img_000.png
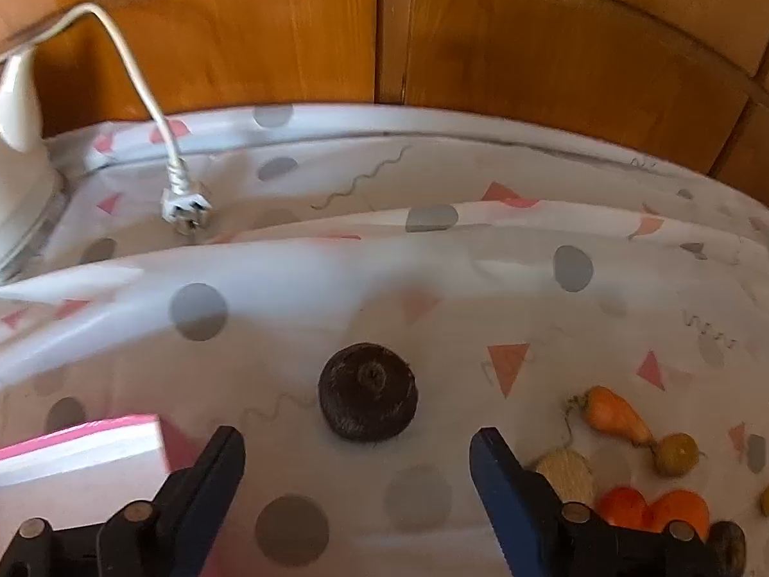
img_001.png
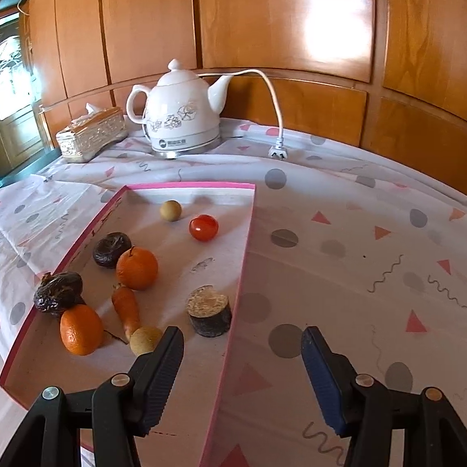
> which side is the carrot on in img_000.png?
Right.
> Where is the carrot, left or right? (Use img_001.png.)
Left.
